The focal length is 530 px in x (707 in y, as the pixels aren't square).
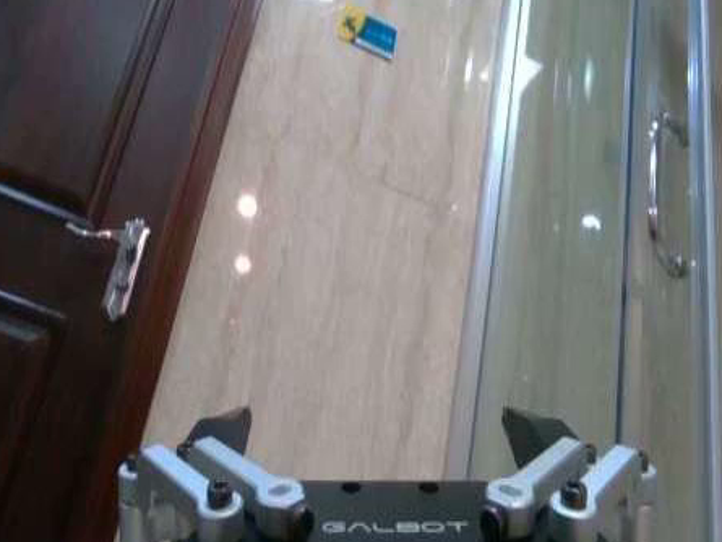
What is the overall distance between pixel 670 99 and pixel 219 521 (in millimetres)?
717

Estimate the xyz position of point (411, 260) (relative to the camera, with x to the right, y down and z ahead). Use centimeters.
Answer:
(9.5, -1.6, 99.8)

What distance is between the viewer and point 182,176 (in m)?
0.90

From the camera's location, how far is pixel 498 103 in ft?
3.66

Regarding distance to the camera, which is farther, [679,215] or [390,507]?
[679,215]

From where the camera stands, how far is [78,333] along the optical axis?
910 mm

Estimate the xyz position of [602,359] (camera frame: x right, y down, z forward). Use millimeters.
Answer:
(296, 81, 651)

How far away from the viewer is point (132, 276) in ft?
3.08

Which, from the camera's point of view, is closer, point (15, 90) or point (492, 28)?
point (15, 90)

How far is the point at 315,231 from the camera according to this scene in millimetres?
961

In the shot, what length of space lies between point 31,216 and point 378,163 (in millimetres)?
641

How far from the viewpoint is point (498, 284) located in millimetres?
1013

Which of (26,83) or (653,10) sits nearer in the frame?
(653,10)

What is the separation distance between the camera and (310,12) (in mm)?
1060

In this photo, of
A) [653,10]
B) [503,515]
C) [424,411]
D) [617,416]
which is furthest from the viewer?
[424,411]

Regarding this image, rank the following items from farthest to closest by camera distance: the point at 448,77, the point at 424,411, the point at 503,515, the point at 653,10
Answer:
the point at 448,77
the point at 424,411
the point at 653,10
the point at 503,515

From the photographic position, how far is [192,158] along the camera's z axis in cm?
91.3

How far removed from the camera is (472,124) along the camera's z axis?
110.3cm

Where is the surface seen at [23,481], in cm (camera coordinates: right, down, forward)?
(-54.9, 25.6, 84.8)

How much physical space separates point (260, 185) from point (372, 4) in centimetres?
40.1

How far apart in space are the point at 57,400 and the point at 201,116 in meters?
0.44

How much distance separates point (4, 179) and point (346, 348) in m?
0.66

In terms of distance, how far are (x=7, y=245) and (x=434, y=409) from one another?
78.5 centimetres
